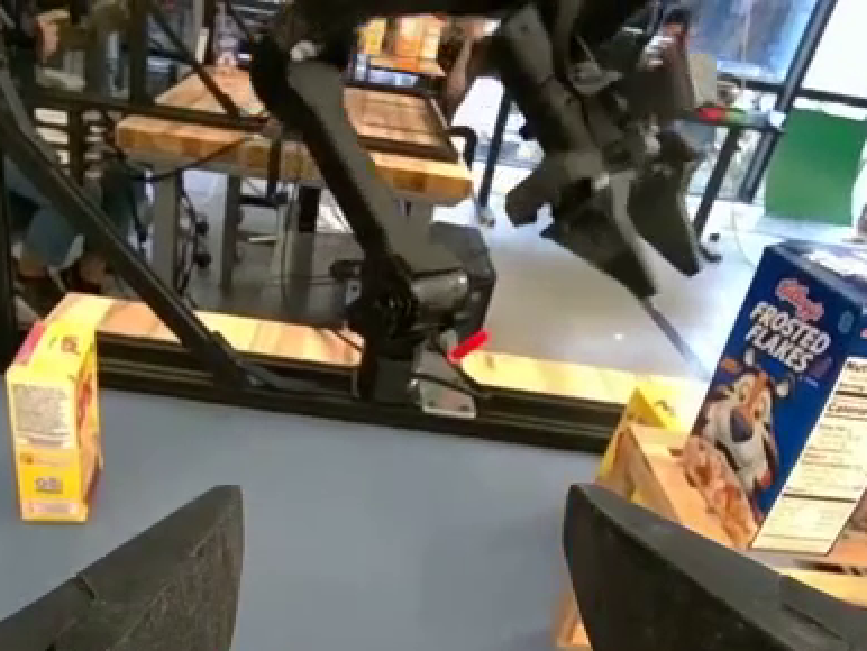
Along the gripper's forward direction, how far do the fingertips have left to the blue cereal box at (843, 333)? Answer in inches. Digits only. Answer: 6.8
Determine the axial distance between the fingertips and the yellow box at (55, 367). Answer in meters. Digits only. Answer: 0.342
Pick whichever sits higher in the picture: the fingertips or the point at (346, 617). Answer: The fingertips
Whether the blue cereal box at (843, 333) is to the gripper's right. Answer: Yes
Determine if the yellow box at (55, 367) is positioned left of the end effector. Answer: Yes
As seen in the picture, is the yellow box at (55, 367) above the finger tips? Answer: Yes
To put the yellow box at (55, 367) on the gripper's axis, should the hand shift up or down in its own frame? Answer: down
